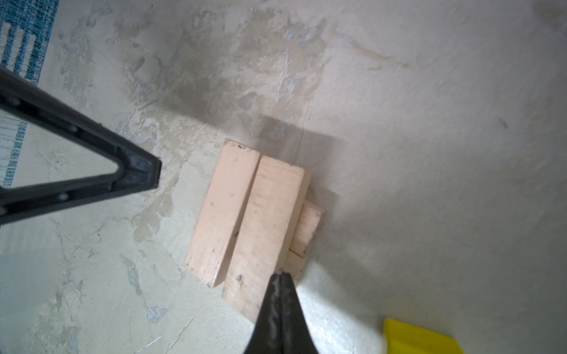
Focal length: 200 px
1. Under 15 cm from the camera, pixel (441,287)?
Yes.
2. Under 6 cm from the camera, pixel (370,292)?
No.
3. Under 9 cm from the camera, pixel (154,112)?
No.
